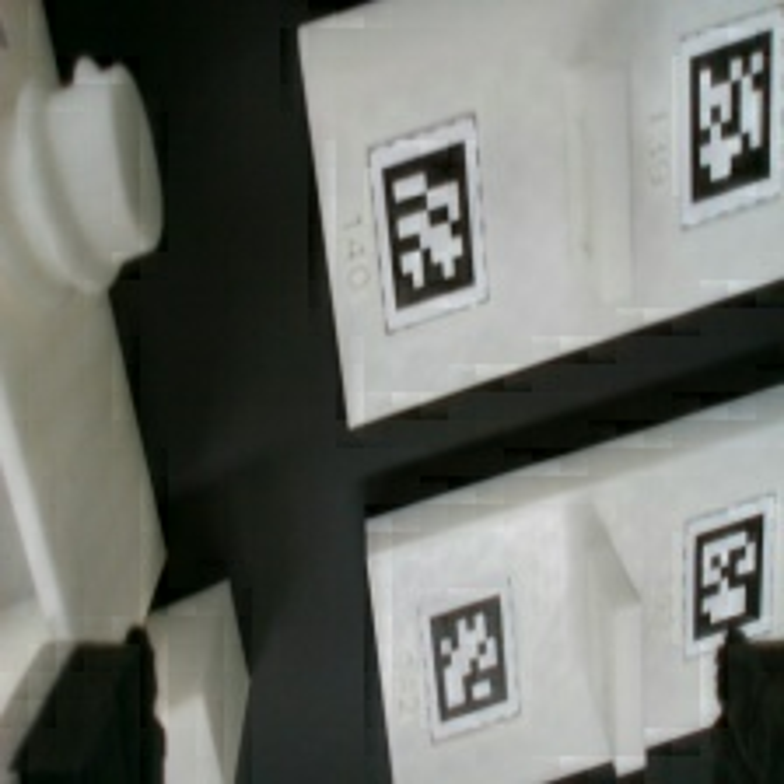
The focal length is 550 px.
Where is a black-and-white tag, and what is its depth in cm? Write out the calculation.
Position in the image: (425, 187)
Edge pixels: (374, 228), (482, 222)
Apparent size = √((482 - 374)² + (228 - 222)²) = 108 px
Physical size ≈ 2.6 cm
Distance = focal length · physical size / apparent size = 550 · 2.6 / 108 = 13.2 cm
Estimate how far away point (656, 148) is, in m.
0.133
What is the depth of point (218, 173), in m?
0.138
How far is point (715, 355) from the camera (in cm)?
15.7
